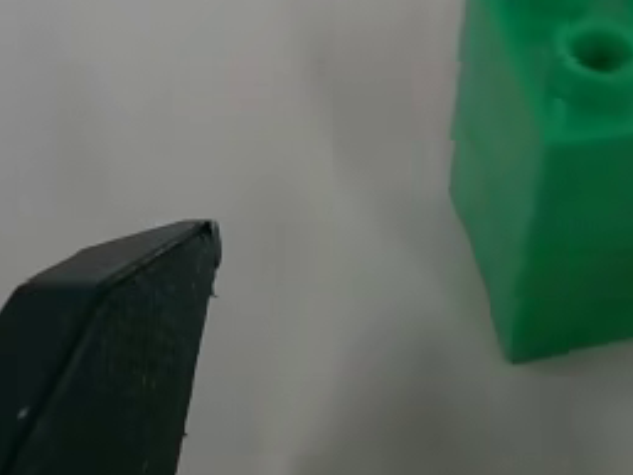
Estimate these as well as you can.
I want to know how far the green cube @ 629,143 is from pixel 407,161. [inches]
Answer:
approx 2.2 inches
I want to know how far pixel 341,215 is from pixel 387,318. [inches]
Answer:
approx 0.8 inches
I want to know how far pixel 358,294 is from pixel 144,353. [inches]
Answer:
approx 2.2 inches
I want to know how far pixel 358,281 is from pixel 602,18. [inches]
Answer:
approx 2.0 inches
Pixel 341,215 vs the green cube @ 629,143: is the first one nearer the camera?
Answer:
No
Estimate how far from the lens pixel 602,18 is. [inches]
Answer:
Approximately 4.4 inches.
Quick one: depth of pixel 144,353 in inches?
Answer:
Estimated at 3.3 inches.
Give the depth of pixel 407,161 relative to the camera. [inches]
Answer:
It's about 5.9 inches away.
